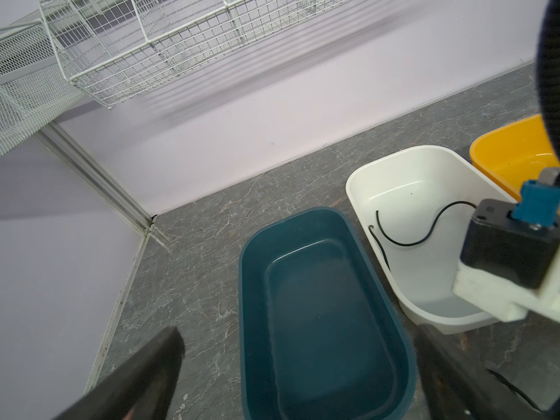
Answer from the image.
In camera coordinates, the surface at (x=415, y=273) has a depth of 302 mm.
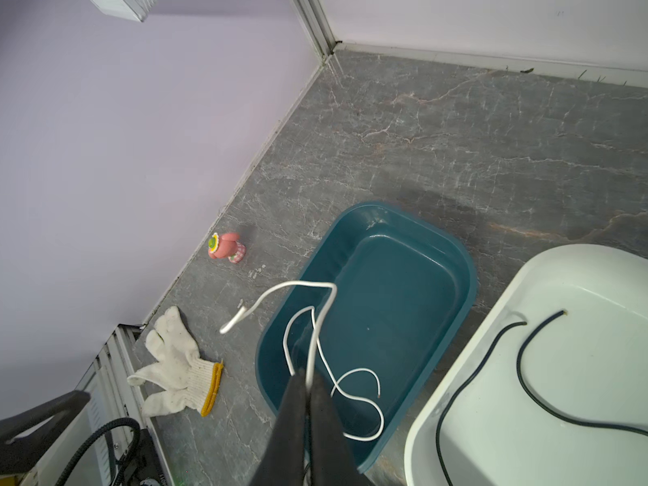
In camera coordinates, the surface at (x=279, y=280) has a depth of 425 mm.
